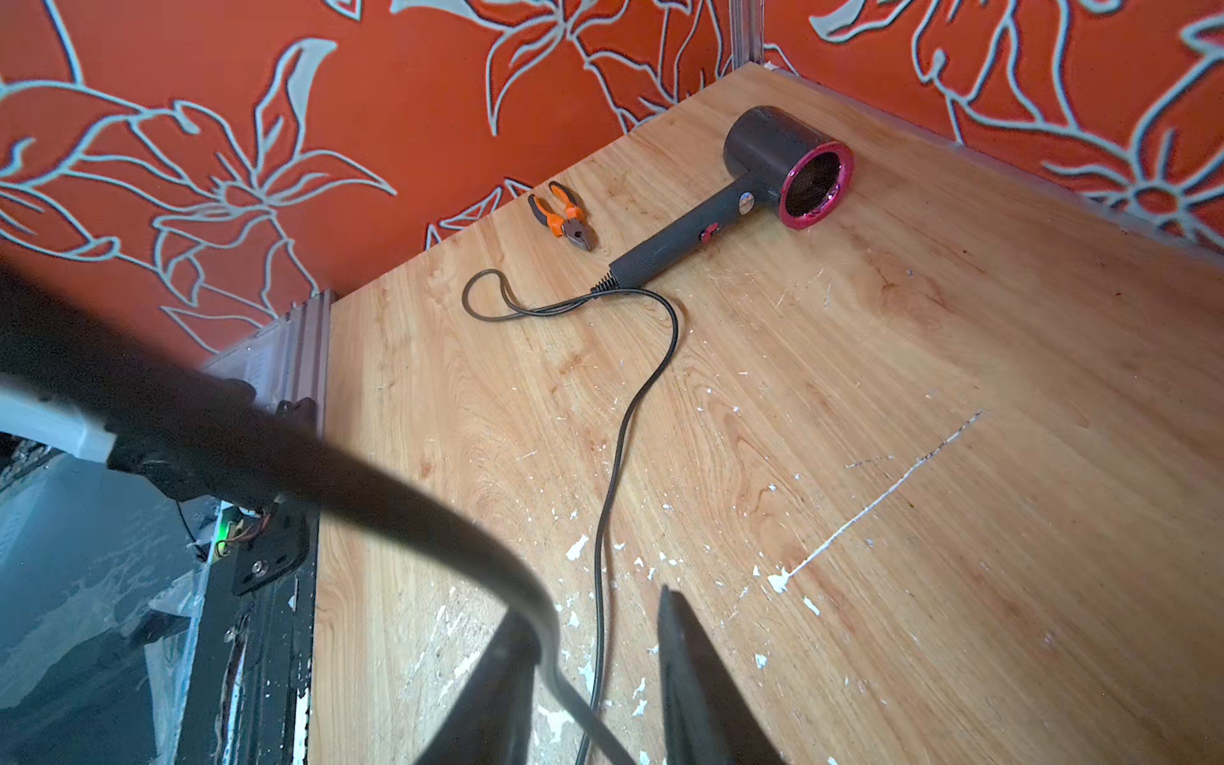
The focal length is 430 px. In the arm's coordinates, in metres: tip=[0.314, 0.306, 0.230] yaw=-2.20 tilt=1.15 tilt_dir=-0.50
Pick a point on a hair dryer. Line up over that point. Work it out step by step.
Hair dryer: at (792, 168)
Going straight down, the gripper lands at: (701, 692)
Gap right in the picture ~ 0.138 m
Gap up in the picture ~ 0.349 m
Picture right, in the arm's axes = (cos(yaw), sin(yaw)) = (cos(-2.20), sin(-2.20)) = (-0.589, -0.808)
Picture up, in the arm's axes = (-sin(yaw), cos(yaw)) = (0.808, -0.589)
Move = gap right * picture right + gap up * picture up = 0.138 * (-0.589, -0.808) + 0.349 * (0.808, -0.589) = (0.201, -0.317) m
New position = tip + move = (0.314, 0.306) + (0.201, -0.317) = (0.515, -0.011) m
Length of the move = sqrt(0.201**2 + (-0.317)**2) = 0.375 m
Lined up before moving (within 0.02 m)? 0.375 >= 0.02, so no
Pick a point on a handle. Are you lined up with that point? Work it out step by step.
Handle: at (716, 213)
Going straight down, the gripper lands at: (701, 692)
Gap right in the picture ~ 0.071 m
Gap up in the picture ~ 0.358 m
Picture right, in the arm's axes = (cos(yaw), sin(yaw)) = (cos(-2.20), sin(-2.20)) = (-0.589, -0.808)
Picture up, in the arm's axes = (-sin(yaw), cos(yaw)) = (0.808, -0.589)
Move = gap right * picture right + gap up * picture up = 0.071 * (-0.589, -0.808) + 0.358 * (0.808, -0.589) = (0.247, -0.268) m
New position = tip + move = (0.314, 0.306) + (0.247, -0.268) = (0.561, 0.038) m
Length of the move = sqrt(0.247**2 + (-0.268)**2) = 0.364 m
Lined up (within 0.02 m)? 0.364 >= 0.02, so no
